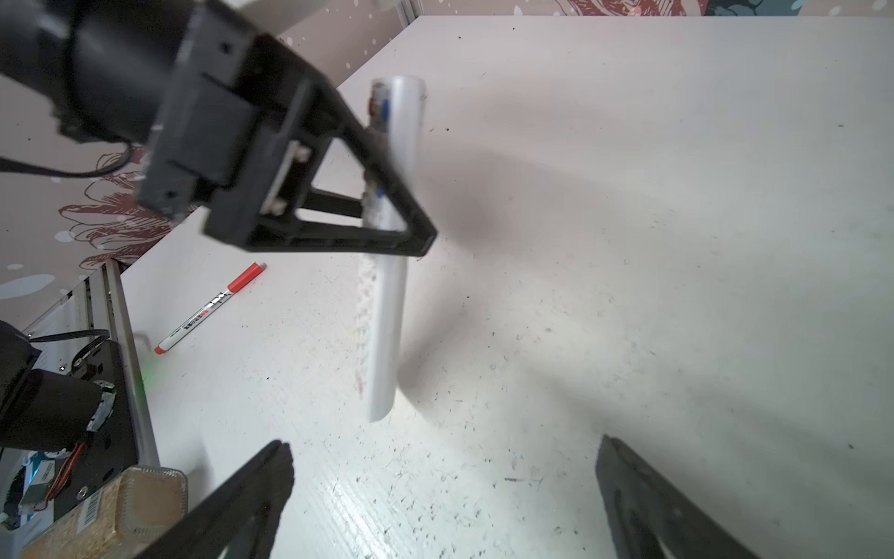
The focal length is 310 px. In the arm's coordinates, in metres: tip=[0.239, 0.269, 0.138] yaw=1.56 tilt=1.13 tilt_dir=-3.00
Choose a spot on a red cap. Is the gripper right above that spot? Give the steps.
Red cap: at (249, 274)
Where the gripper would land: (508, 487)
Error right in the image ≈ -0.278 m
Error up in the image ≈ 0.209 m
Image right, in the arm's axes = (cos(yaw), sin(yaw)) = (cos(1.56), sin(1.56)) = (0.011, 1.000)
Image up, in the arm's axes = (-sin(yaw), cos(yaw)) = (-1.000, 0.011)
Move = error right * image right + error up * image up = -0.278 * (0.011, 1.000) + 0.209 * (-1.000, 0.011) = (-0.212, -0.276) m
Goal = tip + move = (0.239, 0.269) + (-0.212, -0.276) = (0.027, -0.007) m
Distance to move = sqrt((-0.212)^2 + (-0.276)^2) = 0.348 m
Lined up (within 0.02 m)? 0.348 >= 0.02, so no
